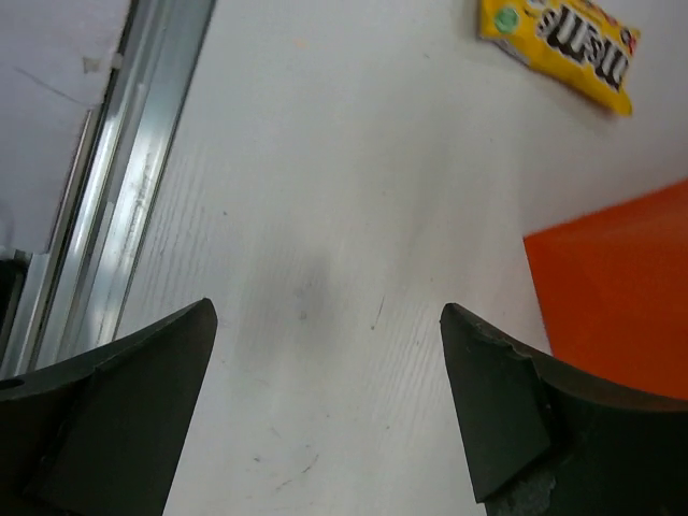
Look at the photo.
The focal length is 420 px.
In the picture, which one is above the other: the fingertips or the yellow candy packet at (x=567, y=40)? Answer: the yellow candy packet at (x=567, y=40)
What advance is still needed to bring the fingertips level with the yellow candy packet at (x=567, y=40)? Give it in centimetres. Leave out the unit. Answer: 20.5
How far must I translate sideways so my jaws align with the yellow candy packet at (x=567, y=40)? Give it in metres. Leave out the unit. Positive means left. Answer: -0.150
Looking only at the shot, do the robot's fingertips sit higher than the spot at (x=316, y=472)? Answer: yes
